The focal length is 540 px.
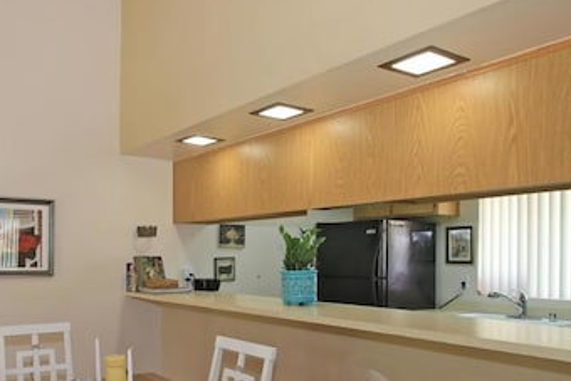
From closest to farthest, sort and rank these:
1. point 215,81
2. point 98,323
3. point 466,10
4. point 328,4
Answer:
point 466,10 < point 328,4 < point 215,81 < point 98,323

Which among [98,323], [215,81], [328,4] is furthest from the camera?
[98,323]

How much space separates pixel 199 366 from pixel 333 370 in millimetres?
1204

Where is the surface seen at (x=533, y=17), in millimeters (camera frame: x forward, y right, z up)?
(1963, 765, 536)

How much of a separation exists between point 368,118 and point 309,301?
3.23 feet

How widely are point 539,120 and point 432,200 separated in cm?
53

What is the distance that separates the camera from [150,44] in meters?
3.56

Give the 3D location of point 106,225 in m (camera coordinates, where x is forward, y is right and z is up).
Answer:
(3.73, -1.29, -0.25)

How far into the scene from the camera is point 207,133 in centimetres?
329

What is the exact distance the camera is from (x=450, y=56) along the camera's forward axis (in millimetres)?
2245

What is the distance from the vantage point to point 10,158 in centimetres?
332

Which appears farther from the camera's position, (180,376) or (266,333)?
(180,376)

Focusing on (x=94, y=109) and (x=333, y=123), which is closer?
(x=333, y=123)

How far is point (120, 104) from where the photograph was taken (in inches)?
152

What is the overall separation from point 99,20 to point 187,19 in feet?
3.28

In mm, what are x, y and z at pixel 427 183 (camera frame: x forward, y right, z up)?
(2485, 592, 17)

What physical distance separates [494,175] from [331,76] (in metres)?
0.75

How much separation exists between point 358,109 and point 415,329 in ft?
3.86

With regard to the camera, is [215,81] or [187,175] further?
[187,175]

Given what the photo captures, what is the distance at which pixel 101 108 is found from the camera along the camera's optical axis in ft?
12.4

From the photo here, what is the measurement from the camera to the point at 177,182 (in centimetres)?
411

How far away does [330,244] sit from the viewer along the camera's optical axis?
516 cm

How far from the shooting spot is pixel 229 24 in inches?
113
